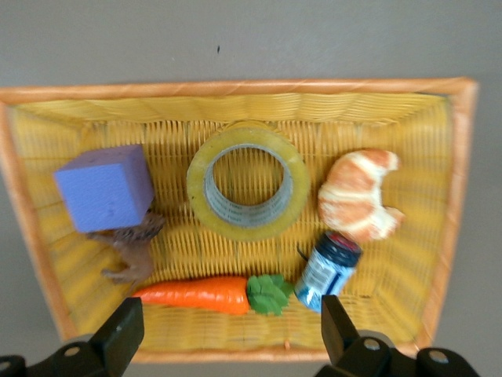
For someone facing the lens head-on, which arm, right or left, would have to reach across their body to touch the tan bun-like toy?
right
Which has fewer pixel columns between it and the image's left edge: the tape or the small bottle @ <335, 255>?
the tape
Sweeping across the image from its right edge, which of the small bottle @ <335, 255> or the tape would the gripper draw level with first?
the small bottle
